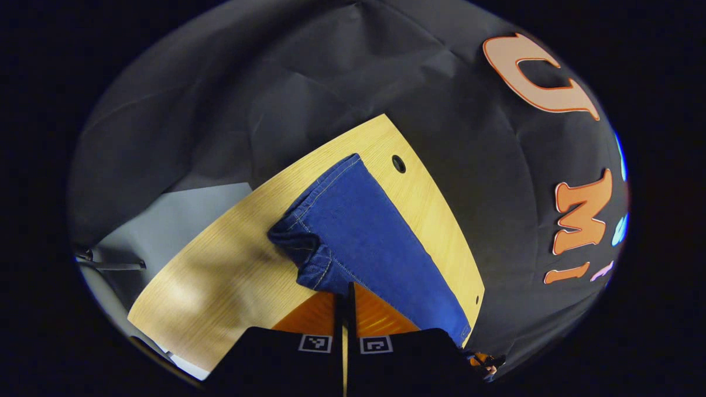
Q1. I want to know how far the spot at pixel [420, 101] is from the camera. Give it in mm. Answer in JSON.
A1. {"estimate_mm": 450}

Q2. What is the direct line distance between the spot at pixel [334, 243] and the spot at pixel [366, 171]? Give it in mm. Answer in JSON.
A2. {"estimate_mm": 187}

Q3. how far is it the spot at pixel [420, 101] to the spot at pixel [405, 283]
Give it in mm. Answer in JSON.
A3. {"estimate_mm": 535}

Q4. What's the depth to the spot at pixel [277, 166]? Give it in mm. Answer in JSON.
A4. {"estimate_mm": 793}

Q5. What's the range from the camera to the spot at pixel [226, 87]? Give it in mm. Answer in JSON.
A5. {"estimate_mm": 364}

